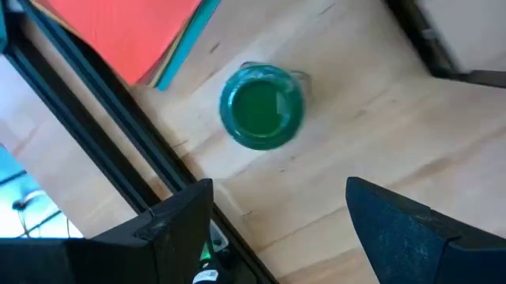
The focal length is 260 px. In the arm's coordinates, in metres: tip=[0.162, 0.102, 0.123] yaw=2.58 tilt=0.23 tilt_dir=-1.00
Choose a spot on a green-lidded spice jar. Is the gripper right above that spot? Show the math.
Green-lidded spice jar: at (261, 106)
Going straight down, the gripper lands at: (296, 128)
Gap right in the image ≈ -0.012 m
Gap up in the image ≈ 0.032 m
Image right, in the arm's axes = (cos(yaw), sin(yaw)) = (cos(2.58), sin(2.58)) = (-0.846, 0.533)
Image up, in the arm's axes = (-sin(yaw), cos(yaw)) = (-0.533, -0.846)
Move = gap right × image right + gap up × image up = -0.012 × (-0.846, 0.533) + 0.032 × (-0.533, -0.846) = (-0.007, -0.033) m
Goal = tip + move = (0.162, 0.102) + (-0.007, -0.033) = (0.155, 0.069) m
Distance to move = √((-0.007)² + (-0.033)²) = 0.034 m
Lined up (within 0.02 m)? 0.034 ≥ 0.02, so no
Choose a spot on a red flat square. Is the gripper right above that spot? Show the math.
Red flat square: at (118, 31)
Going straight down, the gripper lands at: (296, 128)
Gap right in the image ≈ -0.156 m
Gap up in the image ≈ 0.087 m
Image right, in the arm's axes = (cos(yaw), sin(yaw)) = (cos(2.58), sin(2.58)) = (-0.846, 0.533)
Image up, in the arm's axes = (-sin(yaw), cos(yaw)) = (-0.533, -0.846)
Move = gap right × image right + gap up × image up = -0.156 × (-0.846, 0.533) + 0.087 × (-0.533, -0.846) = (0.086, -0.157) m
Goal = tip + move = (0.162, 0.102) + (0.086, -0.157) = (0.248, -0.055) m
Distance to move = √(0.086² + (-0.157)²) = 0.179 m
Lined up (within 0.02 m)? 0.179 ≥ 0.02, so no
